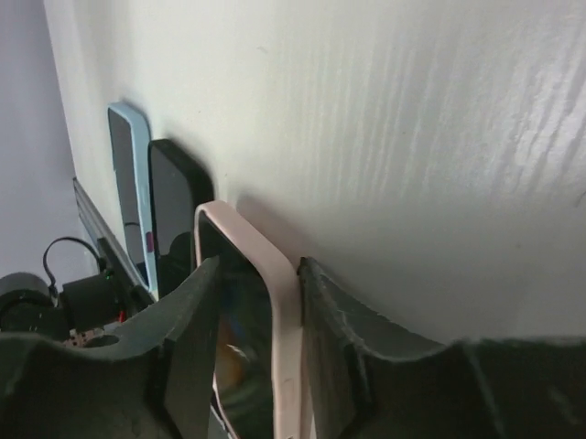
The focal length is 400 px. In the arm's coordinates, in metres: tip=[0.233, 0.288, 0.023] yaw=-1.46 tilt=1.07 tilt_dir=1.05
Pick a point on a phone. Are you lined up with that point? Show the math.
Phone: pixel (257, 377)
Going straight down, the gripper lands at: (261, 265)
Offset right in the image ≈ 0.003 m
Offset up in the image ≈ -0.049 m
Image right, in the arm's axes = (cos(yaw), sin(yaw)) = (cos(-1.46), sin(-1.46)) = (0.111, -0.994)
Image up, in the arm's axes = (-sin(yaw), cos(yaw)) = (0.994, 0.111)
Move = offset right × image right + offset up × image up = 0.003 × (0.111, -0.994) + (-0.049) × (0.994, 0.111) = (-0.048, -0.008) m
Target = tip + move = (0.233, 0.288) + (-0.048, -0.008) = (0.185, 0.280) m
Length of the move = √((-0.048)² + (-0.008)²) = 0.049 m
Lined up (within 0.02 m)? 0.049 ≥ 0.02, so no
